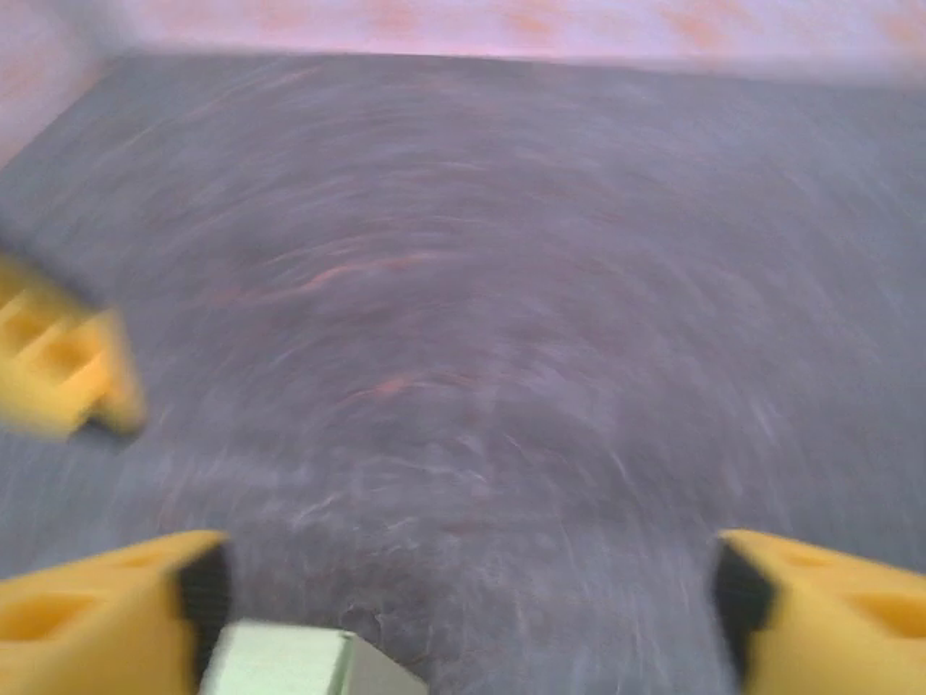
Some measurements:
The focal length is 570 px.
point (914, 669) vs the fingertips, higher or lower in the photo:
lower
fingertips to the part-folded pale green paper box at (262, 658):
0.13 meters
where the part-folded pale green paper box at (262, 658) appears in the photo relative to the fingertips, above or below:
below
